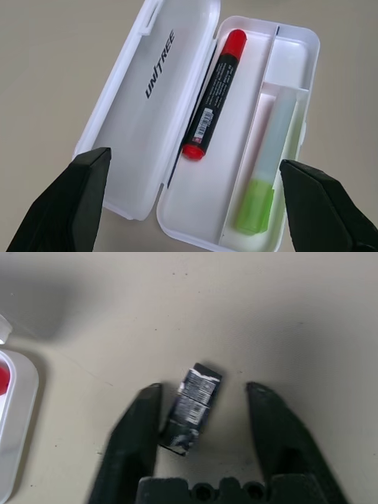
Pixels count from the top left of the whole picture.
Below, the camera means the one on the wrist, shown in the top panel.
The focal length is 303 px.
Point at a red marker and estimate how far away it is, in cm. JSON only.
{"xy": [214, 96], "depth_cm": 23.6}
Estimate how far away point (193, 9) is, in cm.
23.1
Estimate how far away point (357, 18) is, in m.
0.267
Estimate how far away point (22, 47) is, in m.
0.296
